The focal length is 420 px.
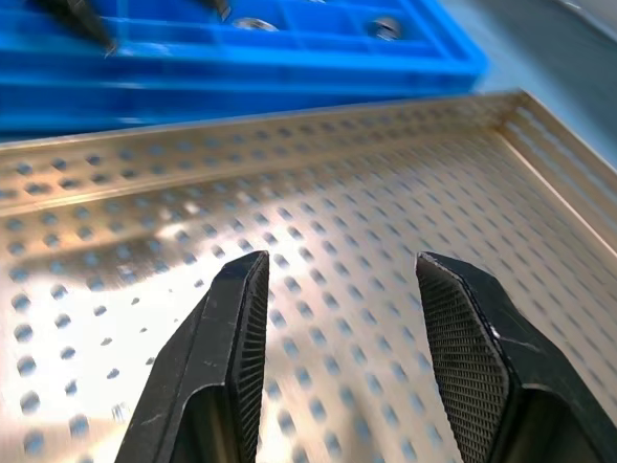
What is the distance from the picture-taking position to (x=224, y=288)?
0.251ft

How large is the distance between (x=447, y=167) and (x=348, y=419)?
19.2 centimetres

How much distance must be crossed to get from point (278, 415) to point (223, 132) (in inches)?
5.34

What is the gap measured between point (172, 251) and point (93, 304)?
42 millimetres

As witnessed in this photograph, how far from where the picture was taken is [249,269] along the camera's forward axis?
0.275 ft

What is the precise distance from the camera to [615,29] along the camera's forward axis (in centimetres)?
54.9

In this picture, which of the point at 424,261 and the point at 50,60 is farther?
the point at 50,60

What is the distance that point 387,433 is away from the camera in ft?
0.570

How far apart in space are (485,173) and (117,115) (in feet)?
0.808

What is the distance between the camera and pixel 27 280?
0.169 metres

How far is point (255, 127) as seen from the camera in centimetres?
21.5

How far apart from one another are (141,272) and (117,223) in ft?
0.097

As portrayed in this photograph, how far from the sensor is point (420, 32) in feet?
1.069

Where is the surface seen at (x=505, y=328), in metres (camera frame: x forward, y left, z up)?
(0.068, -0.032, -0.016)

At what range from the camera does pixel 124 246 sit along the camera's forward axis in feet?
0.625

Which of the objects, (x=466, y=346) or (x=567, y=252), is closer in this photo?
(x=466, y=346)

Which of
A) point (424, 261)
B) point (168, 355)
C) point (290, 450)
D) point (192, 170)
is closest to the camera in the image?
point (168, 355)

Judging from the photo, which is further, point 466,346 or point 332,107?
point 332,107

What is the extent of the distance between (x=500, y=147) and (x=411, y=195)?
10.9 cm

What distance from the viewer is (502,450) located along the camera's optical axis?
0.065m

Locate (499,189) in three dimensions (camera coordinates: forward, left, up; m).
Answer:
(0.294, -0.135, 0.030)

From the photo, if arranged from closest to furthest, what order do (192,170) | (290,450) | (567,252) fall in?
(290,450) < (192,170) < (567,252)

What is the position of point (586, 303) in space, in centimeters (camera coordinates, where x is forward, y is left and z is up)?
(24.9, -16.5, -4.3)
